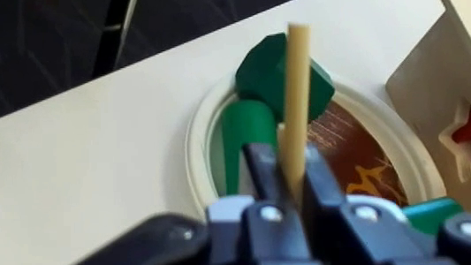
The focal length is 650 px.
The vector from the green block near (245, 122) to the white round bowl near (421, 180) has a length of 4.4 in.
